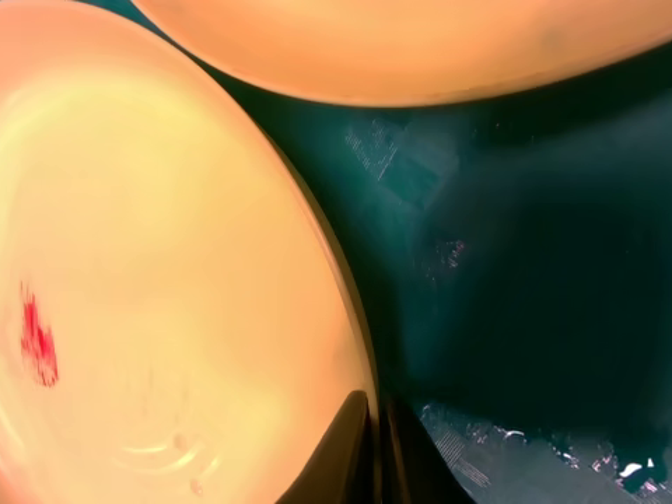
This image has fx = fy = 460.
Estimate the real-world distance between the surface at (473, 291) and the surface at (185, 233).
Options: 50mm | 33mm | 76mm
76mm
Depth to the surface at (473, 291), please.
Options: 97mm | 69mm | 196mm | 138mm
97mm
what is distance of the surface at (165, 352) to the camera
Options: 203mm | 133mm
133mm
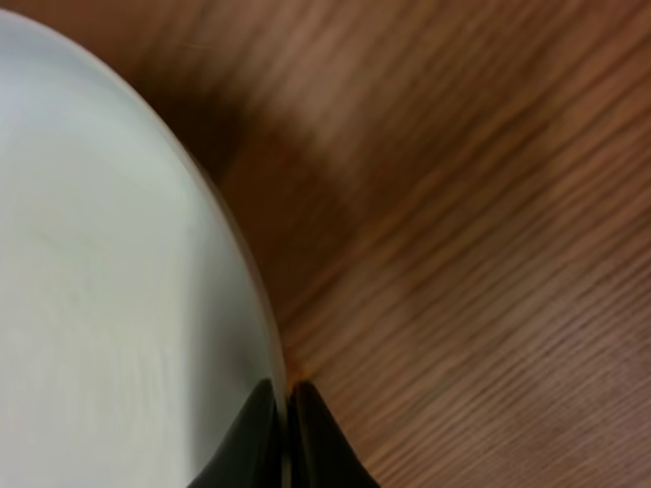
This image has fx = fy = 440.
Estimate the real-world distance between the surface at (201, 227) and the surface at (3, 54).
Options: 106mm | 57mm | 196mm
57mm
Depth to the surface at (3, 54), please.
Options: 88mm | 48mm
88mm
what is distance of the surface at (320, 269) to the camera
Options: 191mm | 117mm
191mm
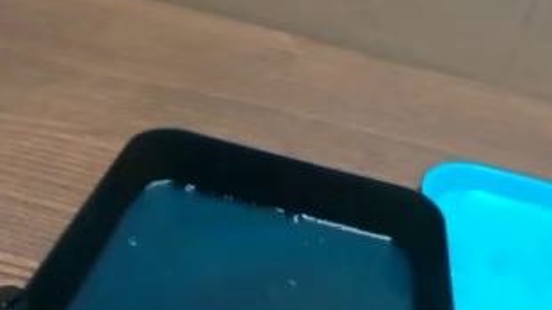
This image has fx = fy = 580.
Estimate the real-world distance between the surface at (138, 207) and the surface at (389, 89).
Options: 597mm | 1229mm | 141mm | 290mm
290mm
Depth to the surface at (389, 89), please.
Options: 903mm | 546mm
546mm
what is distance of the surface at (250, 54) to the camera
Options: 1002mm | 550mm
550mm
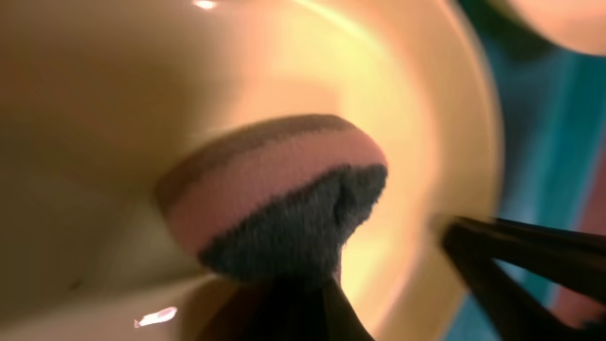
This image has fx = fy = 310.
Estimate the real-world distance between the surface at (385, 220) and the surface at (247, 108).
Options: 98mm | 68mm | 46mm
68mm
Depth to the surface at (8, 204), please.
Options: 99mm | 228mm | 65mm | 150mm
65mm
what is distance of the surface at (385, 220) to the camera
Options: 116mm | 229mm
116mm
